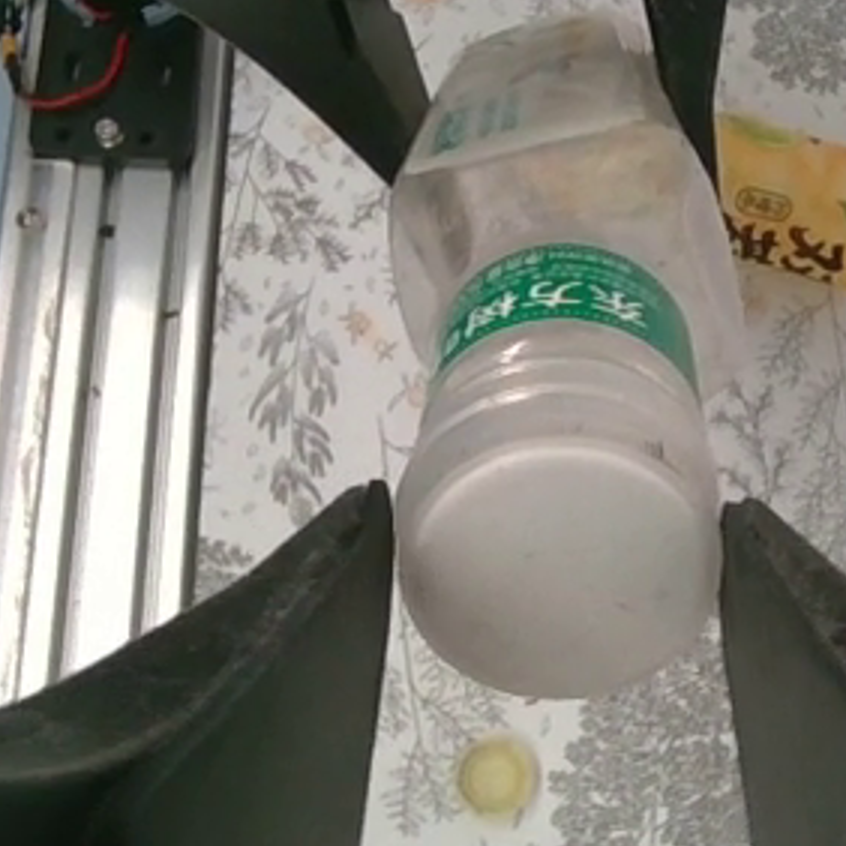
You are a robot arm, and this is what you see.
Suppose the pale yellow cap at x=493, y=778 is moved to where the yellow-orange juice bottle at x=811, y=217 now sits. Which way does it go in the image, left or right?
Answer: Right.
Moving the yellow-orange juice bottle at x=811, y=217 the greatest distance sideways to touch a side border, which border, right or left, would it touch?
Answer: Left.
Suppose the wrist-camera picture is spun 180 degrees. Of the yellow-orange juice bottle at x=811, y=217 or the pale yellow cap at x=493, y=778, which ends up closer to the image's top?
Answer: The pale yellow cap.
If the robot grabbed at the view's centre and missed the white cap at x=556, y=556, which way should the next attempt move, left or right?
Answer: Right.
